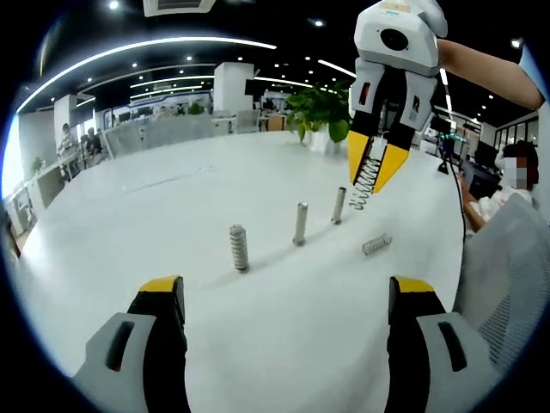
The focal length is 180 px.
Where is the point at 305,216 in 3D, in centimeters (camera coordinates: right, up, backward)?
(2.8, -1.8, -21.7)

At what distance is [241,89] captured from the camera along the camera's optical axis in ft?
14.46

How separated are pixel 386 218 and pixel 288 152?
0.47m

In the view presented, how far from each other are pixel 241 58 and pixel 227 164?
18.559 feet

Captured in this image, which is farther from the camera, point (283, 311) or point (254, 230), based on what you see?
point (254, 230)

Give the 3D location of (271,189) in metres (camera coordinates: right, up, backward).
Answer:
(-0.023, 0.024, -0.386)

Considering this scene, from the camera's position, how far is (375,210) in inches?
12.80

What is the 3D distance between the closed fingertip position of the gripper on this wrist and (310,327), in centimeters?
6.5

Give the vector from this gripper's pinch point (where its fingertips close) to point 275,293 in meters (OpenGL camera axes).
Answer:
(-0.010, -0.037, -0.055)

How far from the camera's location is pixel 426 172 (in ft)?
2.10

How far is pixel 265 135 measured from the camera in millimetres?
1082

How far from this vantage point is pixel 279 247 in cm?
23.3

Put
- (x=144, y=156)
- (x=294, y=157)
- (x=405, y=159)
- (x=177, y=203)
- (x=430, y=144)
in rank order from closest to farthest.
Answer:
(x=405, y=159), (x=177, y=203), (x=294, y=157), (x=144, y=156), (x=430, y=144)

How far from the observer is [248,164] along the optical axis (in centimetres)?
53.4

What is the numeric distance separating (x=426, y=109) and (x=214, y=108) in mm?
5619

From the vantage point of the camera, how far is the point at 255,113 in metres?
3.17

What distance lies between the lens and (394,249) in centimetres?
22.7

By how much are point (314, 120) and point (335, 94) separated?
13.6cm

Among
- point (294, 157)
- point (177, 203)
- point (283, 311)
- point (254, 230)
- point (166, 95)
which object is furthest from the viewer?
point (166, 95)

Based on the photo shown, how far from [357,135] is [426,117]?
72 millimetres

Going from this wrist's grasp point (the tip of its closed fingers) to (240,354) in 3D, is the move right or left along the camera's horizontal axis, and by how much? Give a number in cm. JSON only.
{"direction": "left", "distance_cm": 3.8}

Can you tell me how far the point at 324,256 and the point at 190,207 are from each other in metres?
0.25

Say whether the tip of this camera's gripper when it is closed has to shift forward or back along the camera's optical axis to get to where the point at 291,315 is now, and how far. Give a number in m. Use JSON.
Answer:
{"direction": "forward", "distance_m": 0.033}

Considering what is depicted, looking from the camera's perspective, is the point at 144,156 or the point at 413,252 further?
the point at 144,156

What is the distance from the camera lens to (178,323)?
6.2cm

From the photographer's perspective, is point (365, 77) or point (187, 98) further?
point (187, 98)

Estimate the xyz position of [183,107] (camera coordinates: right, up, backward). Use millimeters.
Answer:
(-3121, 2942, -4607)
